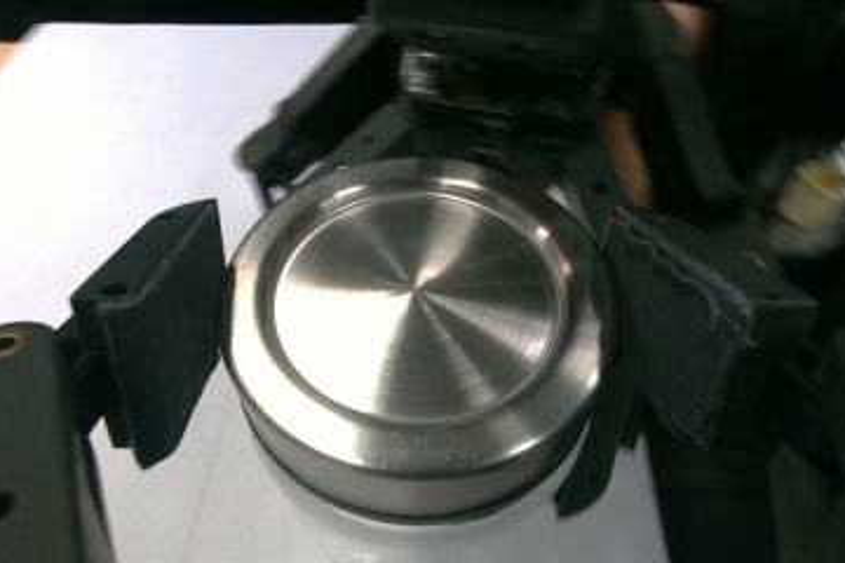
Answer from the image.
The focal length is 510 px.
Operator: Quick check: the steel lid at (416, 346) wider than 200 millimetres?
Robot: No.
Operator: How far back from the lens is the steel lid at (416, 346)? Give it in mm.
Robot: 83
